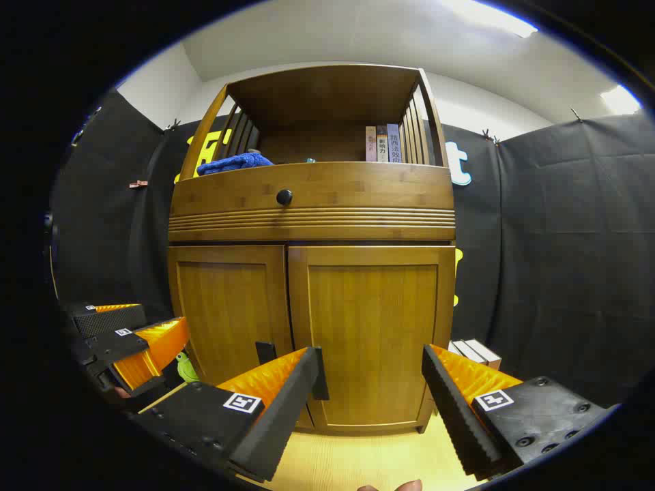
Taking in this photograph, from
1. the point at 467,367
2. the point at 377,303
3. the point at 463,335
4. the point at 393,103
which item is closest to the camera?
the point at 467,367

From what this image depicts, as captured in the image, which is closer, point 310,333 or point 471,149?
point 310,333

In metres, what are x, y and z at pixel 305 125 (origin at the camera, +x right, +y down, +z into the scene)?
(-0.107, -0.522, 0.723)

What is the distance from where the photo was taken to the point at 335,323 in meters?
0.34

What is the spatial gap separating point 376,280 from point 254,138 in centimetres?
77.1

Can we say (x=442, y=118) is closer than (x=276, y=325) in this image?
No

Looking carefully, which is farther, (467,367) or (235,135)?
(235,135)

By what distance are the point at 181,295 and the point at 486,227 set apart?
1192 mm

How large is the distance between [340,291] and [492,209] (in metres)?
0.99

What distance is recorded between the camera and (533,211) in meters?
0.66

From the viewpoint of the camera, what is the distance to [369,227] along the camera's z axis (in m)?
0.33

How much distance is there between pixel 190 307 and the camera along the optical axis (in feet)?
1.21

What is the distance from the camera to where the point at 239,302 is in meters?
0.35

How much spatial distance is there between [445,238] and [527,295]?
32.92 inches

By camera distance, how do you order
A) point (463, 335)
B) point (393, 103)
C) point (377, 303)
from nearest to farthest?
point (377, 303)
point (393, 103)
point (463, 335)

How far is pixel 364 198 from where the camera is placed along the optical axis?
33.6cm

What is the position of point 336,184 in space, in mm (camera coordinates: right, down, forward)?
(11, -113, 343)

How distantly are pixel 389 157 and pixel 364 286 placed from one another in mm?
428

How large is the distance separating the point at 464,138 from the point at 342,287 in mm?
1145

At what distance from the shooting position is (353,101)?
1.855 feet

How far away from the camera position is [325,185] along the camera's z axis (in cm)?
34.5

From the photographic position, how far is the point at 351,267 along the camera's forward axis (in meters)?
0.34

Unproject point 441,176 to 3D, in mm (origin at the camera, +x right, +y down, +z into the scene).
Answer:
(194, -140, 324)
